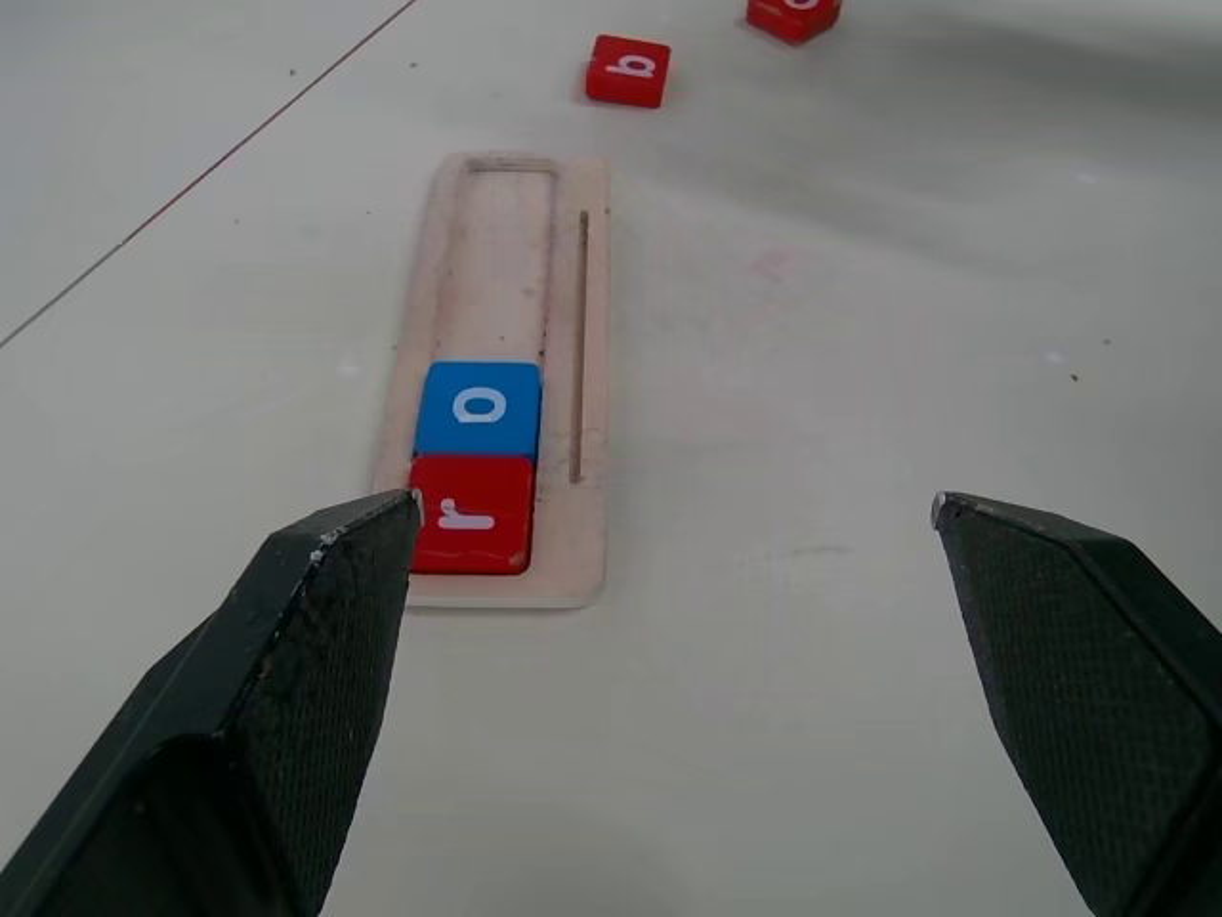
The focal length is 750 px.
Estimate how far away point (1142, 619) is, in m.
0.065
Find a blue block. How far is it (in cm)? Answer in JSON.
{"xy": [478, 405], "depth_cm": 18.2}
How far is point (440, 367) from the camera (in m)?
0.189
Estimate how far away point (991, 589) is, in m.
0.086
